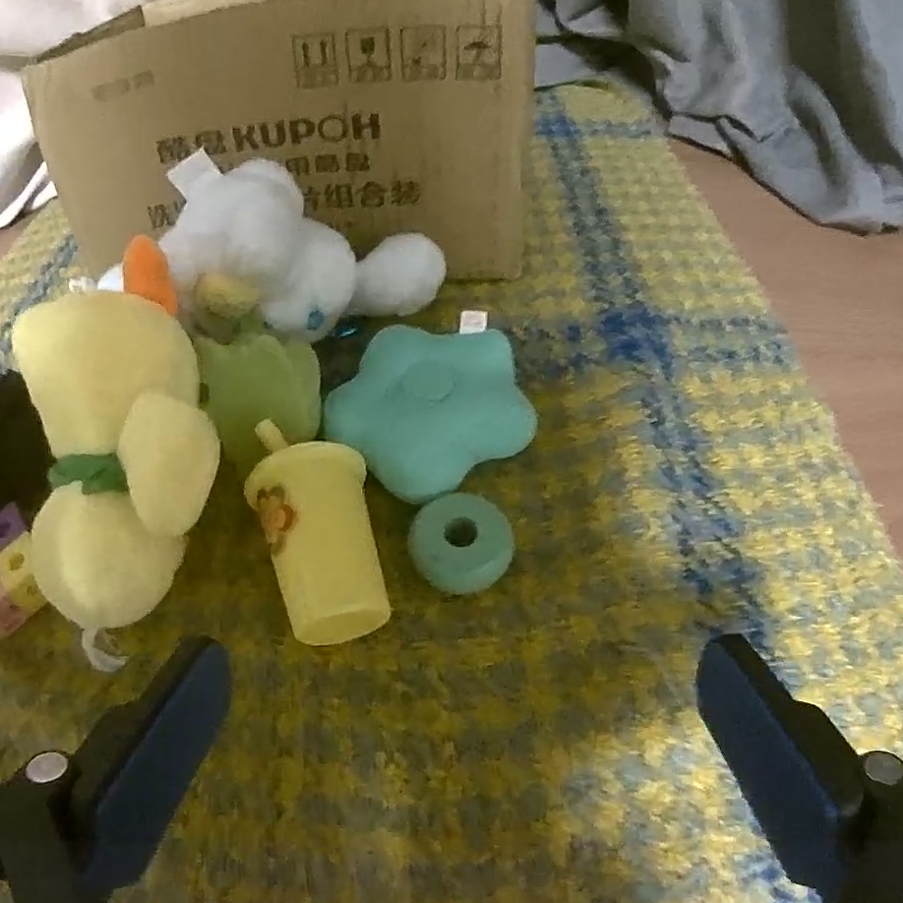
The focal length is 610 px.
From where this photo was taken, how far away is the teal star-shaped cushion? 21.6cm
To pick up the yellow toy cup, how wide is it across? 3.3cm
distance camera the cardboard box 20.7cm
How long is the yellow toy cup in actual size? 6.3cm
At what distance from the camera does the yellow toy cup appear? 18.2cm
